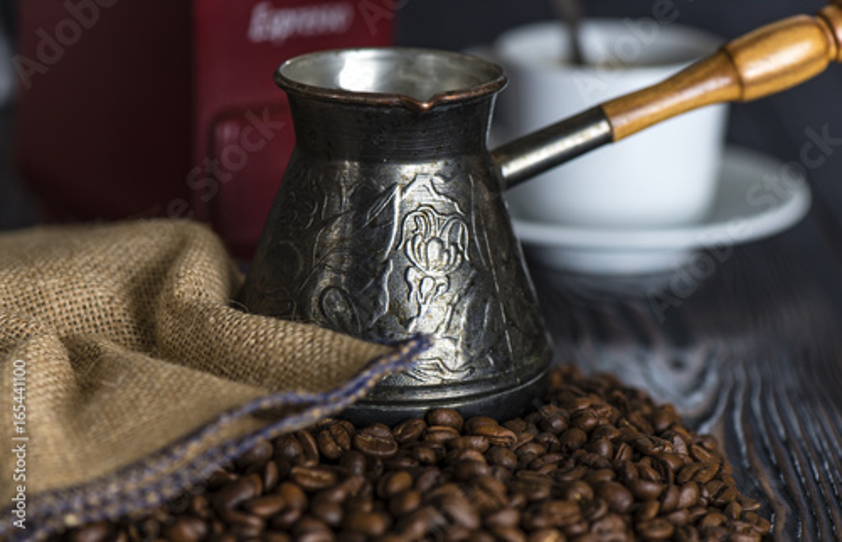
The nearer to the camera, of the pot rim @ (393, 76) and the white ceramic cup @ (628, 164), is the pot rim.
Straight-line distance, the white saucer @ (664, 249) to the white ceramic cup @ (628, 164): 3.8 cm.
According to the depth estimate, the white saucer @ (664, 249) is 66.7 cm from the camera.
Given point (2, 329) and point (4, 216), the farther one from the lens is point (4, 216).
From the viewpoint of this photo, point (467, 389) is 51.1 cm away.
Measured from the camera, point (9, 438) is 47.7 cm away.
